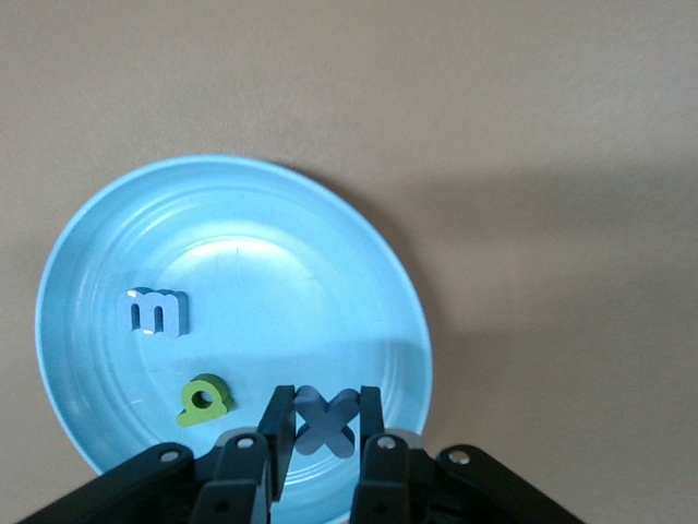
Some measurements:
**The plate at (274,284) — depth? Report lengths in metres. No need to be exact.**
0.21 m.

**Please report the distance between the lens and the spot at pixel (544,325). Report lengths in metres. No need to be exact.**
0.21 m.

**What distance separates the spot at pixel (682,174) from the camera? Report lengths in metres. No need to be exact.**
0.19 m.

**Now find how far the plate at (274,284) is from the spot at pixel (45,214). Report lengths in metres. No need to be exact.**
0.13 m.

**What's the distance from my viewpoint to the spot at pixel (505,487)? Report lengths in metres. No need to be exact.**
0.10 m.

